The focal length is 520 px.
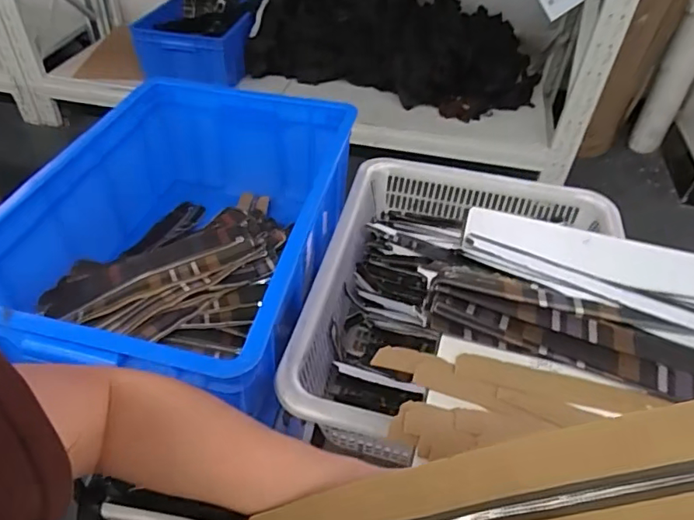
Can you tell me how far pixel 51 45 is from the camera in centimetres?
233.1

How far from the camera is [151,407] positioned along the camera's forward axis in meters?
0.321

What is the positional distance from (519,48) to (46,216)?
178.9cm

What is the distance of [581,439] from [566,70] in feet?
7.123

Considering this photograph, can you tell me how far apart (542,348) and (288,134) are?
58.3 centimetres

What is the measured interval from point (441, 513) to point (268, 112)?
68.7 cm

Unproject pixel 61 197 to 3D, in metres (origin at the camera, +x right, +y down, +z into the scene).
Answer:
(-0.370, -0.081, 0.642)

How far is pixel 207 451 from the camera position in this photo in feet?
1.000

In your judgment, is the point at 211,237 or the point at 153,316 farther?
the point at 211,237

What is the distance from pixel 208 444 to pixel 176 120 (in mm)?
679

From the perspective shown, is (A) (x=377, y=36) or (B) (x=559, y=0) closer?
(B) (x=559, y=0)

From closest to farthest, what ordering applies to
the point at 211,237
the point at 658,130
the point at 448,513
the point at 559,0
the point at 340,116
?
the point at 448,513
the point at 211,237
the point at 340,116
the point at 559,0
the point at 658,130

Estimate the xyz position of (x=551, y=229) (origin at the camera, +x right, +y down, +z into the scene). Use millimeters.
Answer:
(196, -30, 517)

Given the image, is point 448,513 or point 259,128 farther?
point 259,128

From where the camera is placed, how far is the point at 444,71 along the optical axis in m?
1.806

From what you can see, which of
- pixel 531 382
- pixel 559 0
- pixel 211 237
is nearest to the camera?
pixel 531 382

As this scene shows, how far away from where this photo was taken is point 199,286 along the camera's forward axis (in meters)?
0.581

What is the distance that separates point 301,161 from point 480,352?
1.875 ft

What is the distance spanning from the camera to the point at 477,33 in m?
1.804

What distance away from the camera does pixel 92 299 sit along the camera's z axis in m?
0.571

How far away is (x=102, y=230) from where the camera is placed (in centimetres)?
73.0

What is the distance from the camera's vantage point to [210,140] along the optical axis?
0.877 metres

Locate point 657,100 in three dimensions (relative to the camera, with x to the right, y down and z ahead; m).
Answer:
(1.170, -0.606, 2.062)
